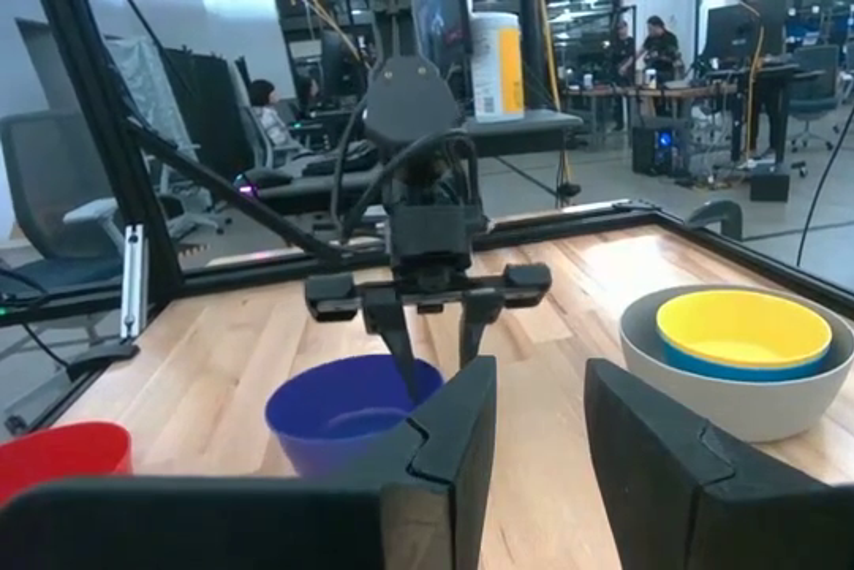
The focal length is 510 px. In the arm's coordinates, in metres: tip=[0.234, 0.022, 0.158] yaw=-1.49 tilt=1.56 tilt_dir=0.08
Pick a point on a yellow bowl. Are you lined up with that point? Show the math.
Yellow bowl: at (747, 330)
Spot straight below the gripper: below the picture
Offset right in the picture ≈ 0.175 m
Offset up in the picture ≈ 0.276 m
Picture right, in the arm's axes = (cos(yaw), sin(yaw)) = (cos(-1.49), sin(-1.49)) = (0.081, -0.997)
Picture up, in the arm's axes = (-sin(yaw), cos(yaw)) = (0.997, 0.081)
Move = offset right * picture right + offset up * picture up = 0.175 * (0.081, -0.997) + 0.276 * (0.997, 0.081) = (0.289, -0.152) m
Target = tip + move = (0.234, 0.022) + (0.289, -0.152) = (0.523, -0.130) m
Length of the move = sqrt(0.289^2 + (-0.152)^2) = 0.327 m
Lined up (within 0.02 m)? 0.327 >= 0.02, so no
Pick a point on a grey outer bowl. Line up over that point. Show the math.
Grey outer bowl: at (761, 410)
Spot straight below the gripper: below the picture
Offset right in the picture ≈ 0.140 m
Offset up in the picture ≈ 0.176 m
Picture right, in the arm's axes = (cos(yaw), sin(yaw)) = (cos(-1.49), sin(-1.49)) = (0.081, -0.997)
Picture up, in the arm's axes = (-sin(yaw), cos(yaw)) = (0.997, 0.081)
Move = offset right * picture right + offset up * picture up = 0.140 * (0.081, -0.997) + 0.176 * (0.997, 0.081) = (0.187, -0.125) m
Target = tip + move = (0.234, 0.022) + (0.187, -0.125) = (0.421, -0.103) m
Length of the move = sqrt(0.187^2 + (-0.125)^2) = 0.225 m
Lined up before the move (within 0.02 m)? 0.225 >= 0.02, so no
